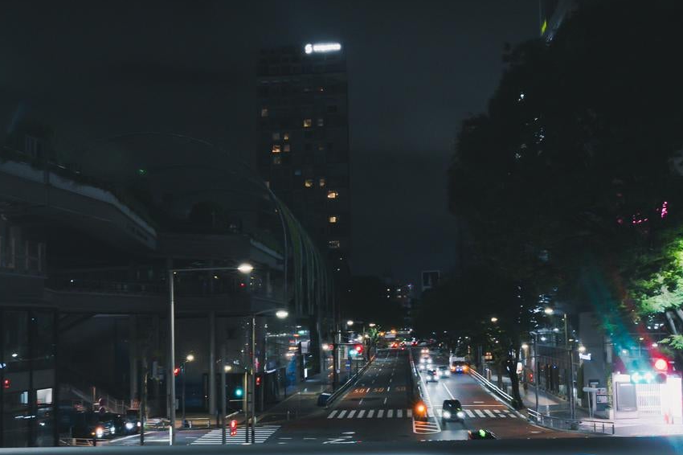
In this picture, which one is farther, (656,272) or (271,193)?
(271,193)

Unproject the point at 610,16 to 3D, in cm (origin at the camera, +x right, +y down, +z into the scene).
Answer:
(690, -538, 1830)

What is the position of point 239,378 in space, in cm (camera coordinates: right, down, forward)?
(-825, 1242, 5957)

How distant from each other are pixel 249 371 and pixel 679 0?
27310 millimetres

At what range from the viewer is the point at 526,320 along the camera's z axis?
173 feet

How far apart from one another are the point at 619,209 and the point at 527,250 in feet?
10.6

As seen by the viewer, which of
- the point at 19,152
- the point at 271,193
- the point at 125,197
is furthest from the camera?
the point at 271,193

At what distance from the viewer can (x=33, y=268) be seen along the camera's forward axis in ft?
106

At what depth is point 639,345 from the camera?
2241cm

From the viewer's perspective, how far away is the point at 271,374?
65.5m

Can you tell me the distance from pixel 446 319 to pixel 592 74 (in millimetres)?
47964

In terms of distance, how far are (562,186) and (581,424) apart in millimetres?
28668

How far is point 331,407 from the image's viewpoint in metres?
56.1

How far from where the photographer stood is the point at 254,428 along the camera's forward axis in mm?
38763

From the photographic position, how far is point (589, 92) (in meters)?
17.7

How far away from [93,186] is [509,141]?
23.9m

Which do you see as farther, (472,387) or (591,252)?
(472,387)

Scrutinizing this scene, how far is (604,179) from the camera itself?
666 inches

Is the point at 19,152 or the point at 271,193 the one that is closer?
the point at 19,152

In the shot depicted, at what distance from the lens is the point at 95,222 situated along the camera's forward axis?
38109 mm

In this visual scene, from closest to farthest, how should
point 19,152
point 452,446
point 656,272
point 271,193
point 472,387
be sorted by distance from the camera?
point 452,446 → point 656,272 → point 19,152 → point 271,193 → point 472,387

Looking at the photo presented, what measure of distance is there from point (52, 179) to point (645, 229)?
25.4 metres

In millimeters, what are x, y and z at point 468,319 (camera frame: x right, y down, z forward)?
(10111, 7278, 55803)
